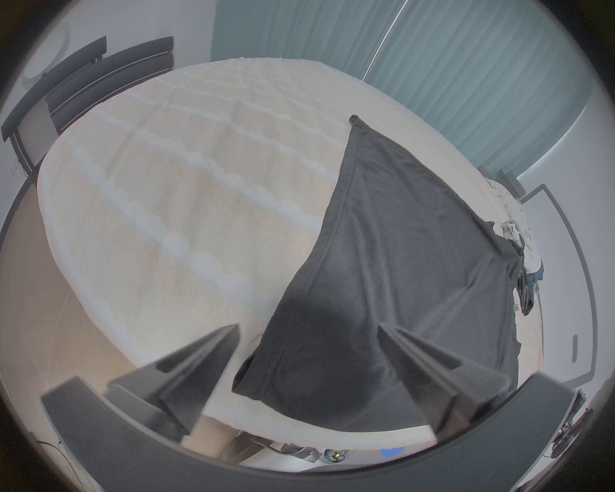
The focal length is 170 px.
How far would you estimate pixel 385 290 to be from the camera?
0.433 ft

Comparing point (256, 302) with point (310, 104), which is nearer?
point (256, 302)

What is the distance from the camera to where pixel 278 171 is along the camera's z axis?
16.1cm

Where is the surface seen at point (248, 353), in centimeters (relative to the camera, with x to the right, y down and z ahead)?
(-3.7, 6.7, 9.0)

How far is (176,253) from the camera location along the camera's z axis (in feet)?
0.321

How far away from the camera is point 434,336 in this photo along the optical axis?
4.99 inches

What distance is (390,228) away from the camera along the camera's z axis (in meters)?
0.165

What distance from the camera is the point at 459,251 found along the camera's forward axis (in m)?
0.199

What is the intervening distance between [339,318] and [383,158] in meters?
0.241

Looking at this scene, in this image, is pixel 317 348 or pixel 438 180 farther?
pixel 438 180

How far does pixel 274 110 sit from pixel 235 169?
0.524 feet

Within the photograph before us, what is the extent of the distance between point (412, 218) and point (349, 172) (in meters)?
0.098

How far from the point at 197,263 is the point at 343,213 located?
13.0 cm

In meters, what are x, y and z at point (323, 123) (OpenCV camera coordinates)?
(0.027, -0.204, 0.237)

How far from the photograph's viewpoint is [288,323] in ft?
0.336

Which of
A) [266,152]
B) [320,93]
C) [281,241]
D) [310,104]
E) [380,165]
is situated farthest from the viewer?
[320,93]

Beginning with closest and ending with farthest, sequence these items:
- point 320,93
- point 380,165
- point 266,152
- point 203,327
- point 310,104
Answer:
1. point 203,327
2. point 266,152
3. point 380,165
4. point 310,104
5. point 320,93

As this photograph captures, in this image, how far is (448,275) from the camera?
16.8 cm

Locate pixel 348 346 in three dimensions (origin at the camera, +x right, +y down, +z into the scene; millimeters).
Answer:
(30, 71, 106)

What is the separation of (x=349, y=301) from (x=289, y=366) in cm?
6.2

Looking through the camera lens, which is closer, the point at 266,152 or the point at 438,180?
the point at 266,152

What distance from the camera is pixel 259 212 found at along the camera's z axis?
134 millimetres

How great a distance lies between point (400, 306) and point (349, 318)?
5.4cm
